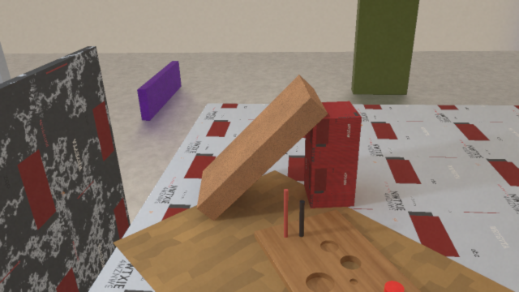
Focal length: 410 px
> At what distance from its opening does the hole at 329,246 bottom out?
About 0.4 centimetres
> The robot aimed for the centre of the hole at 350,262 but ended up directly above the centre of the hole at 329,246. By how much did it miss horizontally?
About 3.3 centimetres
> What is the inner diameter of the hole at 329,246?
About 2.1 centimetres
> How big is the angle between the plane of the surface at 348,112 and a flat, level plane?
About 0°
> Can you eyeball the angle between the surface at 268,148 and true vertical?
About 0°
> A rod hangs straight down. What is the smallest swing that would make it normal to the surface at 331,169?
About 90°
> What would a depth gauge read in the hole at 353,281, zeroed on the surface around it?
About 0.3 centimetres
